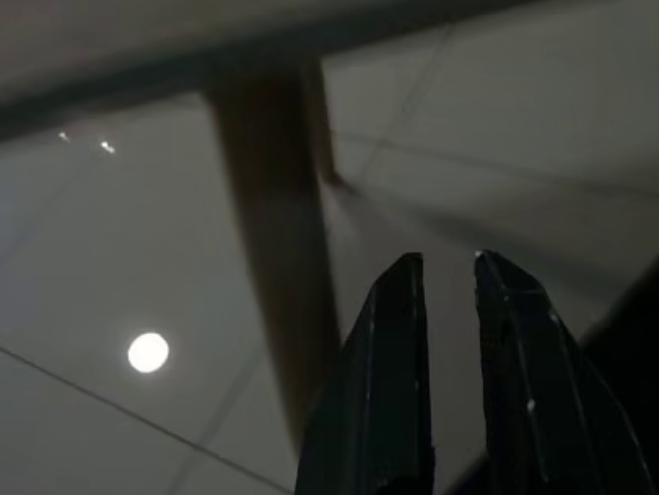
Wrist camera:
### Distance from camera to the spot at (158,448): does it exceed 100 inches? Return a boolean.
False

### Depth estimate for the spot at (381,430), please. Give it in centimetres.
7.6 centimetres or so.

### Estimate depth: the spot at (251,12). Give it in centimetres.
Maybe 14.0 centimetres.

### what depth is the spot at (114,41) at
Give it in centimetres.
Roughly 14.5 centimetres from the viewpoint.

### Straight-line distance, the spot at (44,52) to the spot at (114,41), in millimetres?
About 16 millimetres.

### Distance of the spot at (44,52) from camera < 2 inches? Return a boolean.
False

